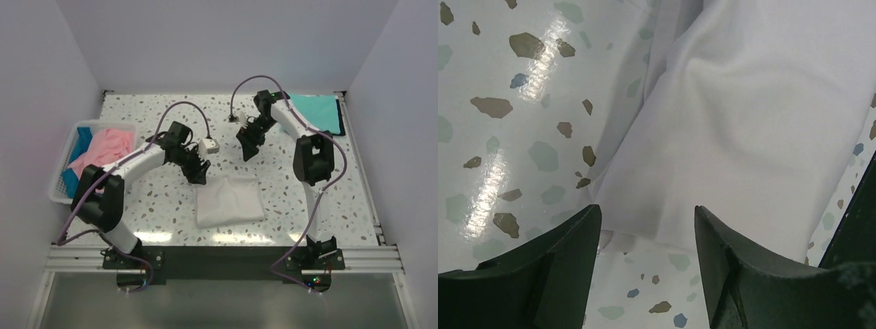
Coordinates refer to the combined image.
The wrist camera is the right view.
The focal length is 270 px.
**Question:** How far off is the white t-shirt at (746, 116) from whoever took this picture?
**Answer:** 170 millimeters

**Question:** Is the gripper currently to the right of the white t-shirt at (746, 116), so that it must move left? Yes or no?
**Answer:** No

